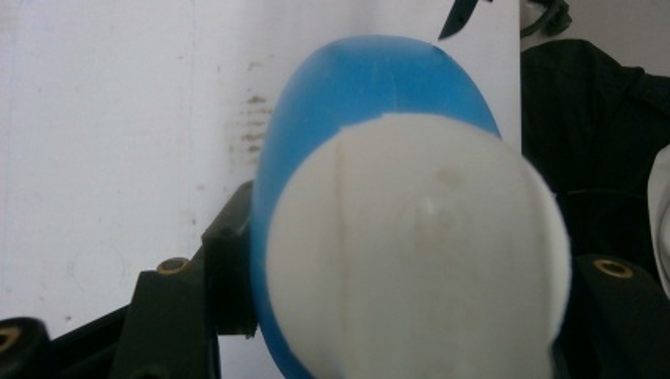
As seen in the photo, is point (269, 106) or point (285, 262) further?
point (269, 106)

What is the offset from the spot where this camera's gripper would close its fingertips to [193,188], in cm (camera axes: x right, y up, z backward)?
(-14.0, 0.9, -20.2)

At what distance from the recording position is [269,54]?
0.319 meters

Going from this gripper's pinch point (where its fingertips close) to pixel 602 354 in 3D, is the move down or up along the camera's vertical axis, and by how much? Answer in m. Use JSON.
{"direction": "down", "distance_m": 0.021}

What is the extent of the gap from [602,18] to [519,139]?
962 millimetres

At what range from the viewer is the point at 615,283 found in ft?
0.227

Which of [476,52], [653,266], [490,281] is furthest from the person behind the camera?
[653,266]

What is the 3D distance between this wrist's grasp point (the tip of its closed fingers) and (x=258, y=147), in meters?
0.221

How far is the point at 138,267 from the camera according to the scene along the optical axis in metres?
0.315

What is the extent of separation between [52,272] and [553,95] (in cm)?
57.2

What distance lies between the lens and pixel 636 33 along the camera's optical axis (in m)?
0.935

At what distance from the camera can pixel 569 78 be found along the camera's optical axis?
1.340 ft

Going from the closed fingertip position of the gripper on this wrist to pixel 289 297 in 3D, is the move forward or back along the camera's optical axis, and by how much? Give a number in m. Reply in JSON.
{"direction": "back", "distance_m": 0.049}

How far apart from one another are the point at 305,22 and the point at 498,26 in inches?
6.93

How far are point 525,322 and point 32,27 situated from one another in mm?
464

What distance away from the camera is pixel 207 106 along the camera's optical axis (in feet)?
1.046

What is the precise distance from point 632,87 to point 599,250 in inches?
7.45

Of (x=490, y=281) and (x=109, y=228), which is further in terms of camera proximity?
(x=109, y=228)

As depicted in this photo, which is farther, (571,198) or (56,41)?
(571,198)

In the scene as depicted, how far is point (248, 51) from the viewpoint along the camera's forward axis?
12.59 inches

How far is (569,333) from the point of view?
7.0 cm

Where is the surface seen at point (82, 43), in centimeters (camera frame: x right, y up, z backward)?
(-24.4, 14.2, -32.9)

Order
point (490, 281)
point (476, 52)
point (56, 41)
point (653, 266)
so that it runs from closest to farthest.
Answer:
point (490, 281) < point (476, 52) < point (56, 41) < point (653, 266)

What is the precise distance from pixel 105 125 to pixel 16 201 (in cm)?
11.2

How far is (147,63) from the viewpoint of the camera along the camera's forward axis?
0.324 metres

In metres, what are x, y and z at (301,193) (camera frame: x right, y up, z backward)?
(-0.007, -0.001, -0.067)

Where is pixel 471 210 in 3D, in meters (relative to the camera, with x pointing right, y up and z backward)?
(0.024, -0.004, -0.060)
